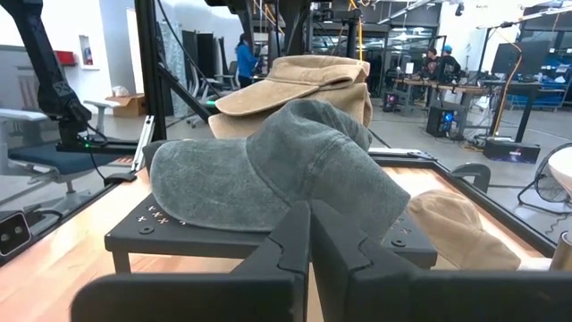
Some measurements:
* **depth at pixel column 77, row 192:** 181.6 cm
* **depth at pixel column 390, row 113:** 602.0 cm
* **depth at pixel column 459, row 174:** 65.6 cm
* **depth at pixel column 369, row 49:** 562.3 cm
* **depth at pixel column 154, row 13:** 67.3 cm
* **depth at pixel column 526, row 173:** 327.6 cm
